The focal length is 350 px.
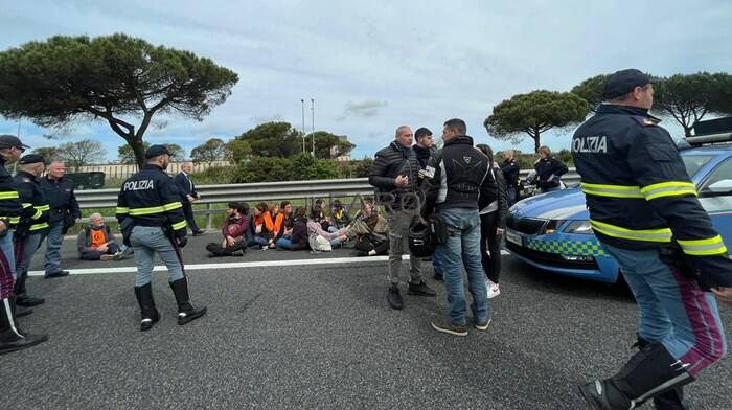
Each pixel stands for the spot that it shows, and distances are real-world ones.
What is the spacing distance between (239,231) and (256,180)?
13.0 metres

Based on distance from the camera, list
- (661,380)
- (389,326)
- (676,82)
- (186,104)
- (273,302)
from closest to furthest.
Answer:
(661,380) → (389,326) → (273,302) → (186,104) → (676,82)

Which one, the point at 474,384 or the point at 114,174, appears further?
the point at 114,174

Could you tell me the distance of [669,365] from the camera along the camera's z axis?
62.2 inches

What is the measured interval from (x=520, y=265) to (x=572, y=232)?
1383mm

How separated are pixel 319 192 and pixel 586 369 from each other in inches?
264

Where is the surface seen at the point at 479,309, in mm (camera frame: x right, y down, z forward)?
(977, 896, 3010)

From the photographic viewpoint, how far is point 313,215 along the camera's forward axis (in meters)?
7.20

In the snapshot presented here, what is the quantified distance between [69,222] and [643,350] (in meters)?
6.97

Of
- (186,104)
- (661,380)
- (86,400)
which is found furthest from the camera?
(186,104)

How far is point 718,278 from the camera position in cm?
142

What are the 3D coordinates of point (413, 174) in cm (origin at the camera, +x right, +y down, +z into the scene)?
(51, -33, 376)

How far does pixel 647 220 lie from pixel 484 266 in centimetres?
237

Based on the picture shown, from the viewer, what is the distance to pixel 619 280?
11.5ft

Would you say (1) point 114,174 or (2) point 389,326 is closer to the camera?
(2) point 389,326

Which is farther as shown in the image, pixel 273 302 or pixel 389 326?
pixel 273 302

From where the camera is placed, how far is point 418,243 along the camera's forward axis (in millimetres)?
3086

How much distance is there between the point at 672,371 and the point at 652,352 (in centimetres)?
10

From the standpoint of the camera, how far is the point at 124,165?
5109 centimetres

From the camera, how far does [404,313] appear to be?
3.41 m

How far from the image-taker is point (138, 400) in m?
2.19

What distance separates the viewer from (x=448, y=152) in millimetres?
2963

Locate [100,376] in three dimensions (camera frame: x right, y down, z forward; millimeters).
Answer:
(-1876, 1210, 2473)
